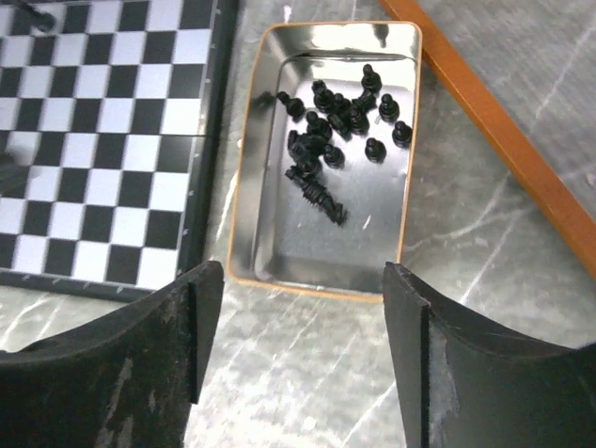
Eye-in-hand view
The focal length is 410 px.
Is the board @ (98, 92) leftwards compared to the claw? Yes.
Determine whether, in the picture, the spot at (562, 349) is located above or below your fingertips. Below.
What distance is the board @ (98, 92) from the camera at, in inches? 14
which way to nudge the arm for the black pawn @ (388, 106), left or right right
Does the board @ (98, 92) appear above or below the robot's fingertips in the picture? Above.
